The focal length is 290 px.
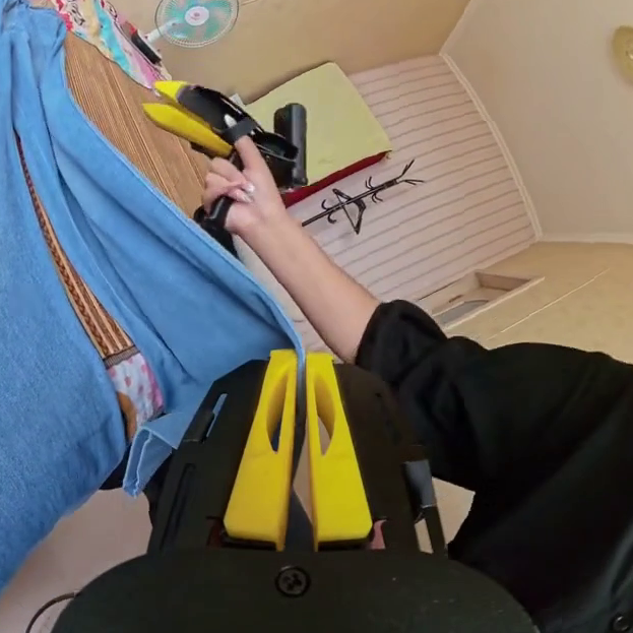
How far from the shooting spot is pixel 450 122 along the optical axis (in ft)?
11.617

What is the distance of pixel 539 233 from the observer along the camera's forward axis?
373.8 centimetres

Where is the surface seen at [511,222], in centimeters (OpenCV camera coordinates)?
(296.2, -153.6, 372.8)

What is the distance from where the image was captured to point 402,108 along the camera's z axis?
3.529 m

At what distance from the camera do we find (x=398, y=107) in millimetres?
3528

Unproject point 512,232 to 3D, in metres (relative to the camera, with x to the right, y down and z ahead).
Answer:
(2.981, -1.381, 3.748)

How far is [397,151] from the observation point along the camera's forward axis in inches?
143.36

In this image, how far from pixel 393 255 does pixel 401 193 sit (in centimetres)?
88.4

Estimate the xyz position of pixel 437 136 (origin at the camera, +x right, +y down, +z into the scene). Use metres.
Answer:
(1.747, -2.671, 3.586)

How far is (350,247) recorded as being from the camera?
12.811 ft

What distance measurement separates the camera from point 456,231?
3814 mm

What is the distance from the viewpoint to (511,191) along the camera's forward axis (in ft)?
12.013

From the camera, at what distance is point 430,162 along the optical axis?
143.88 inches
